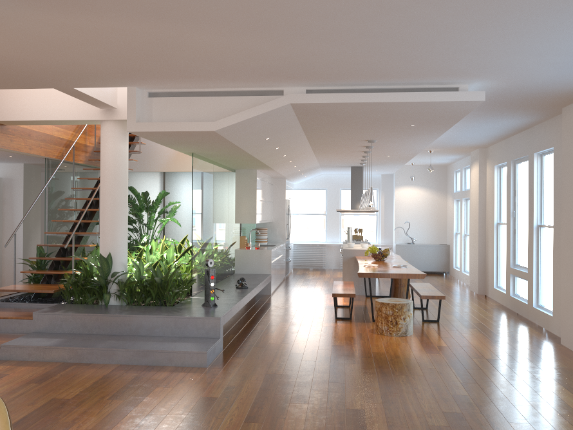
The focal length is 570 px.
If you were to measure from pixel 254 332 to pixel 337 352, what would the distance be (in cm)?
135

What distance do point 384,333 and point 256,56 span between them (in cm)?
391

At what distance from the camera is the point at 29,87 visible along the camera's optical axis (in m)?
5.66

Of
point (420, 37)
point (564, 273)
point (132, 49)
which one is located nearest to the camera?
point (420, 37)

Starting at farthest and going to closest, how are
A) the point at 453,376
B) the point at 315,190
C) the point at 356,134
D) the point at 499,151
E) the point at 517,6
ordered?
the point at 315,190 → the point at 499,151 → the point at 356,134 → the point at 453,376 → the point at 517,6

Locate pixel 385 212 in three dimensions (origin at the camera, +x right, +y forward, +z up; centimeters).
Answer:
(261, 1508, 8)

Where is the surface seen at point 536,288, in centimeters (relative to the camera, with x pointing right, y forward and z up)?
(345, 792, -101)

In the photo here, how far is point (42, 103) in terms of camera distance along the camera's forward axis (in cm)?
686

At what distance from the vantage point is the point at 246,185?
408 inches

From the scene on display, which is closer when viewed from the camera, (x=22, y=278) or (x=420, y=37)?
(x=420, y=37)

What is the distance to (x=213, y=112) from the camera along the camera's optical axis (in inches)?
222

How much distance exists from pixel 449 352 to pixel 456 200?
8.01 metres

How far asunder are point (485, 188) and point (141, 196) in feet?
20.7

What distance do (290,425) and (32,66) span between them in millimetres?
3596

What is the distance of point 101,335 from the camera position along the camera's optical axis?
609cm

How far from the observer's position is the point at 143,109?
18.8ft

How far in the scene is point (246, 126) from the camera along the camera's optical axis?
229 inches

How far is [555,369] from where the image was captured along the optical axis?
5.48 metres

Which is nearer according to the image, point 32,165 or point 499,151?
point 499,151

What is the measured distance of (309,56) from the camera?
14.7 feet

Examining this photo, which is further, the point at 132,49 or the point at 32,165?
the point at 32,165

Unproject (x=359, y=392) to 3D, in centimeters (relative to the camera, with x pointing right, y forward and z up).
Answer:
(60, 471, -147)

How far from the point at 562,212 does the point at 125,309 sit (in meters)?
5.11
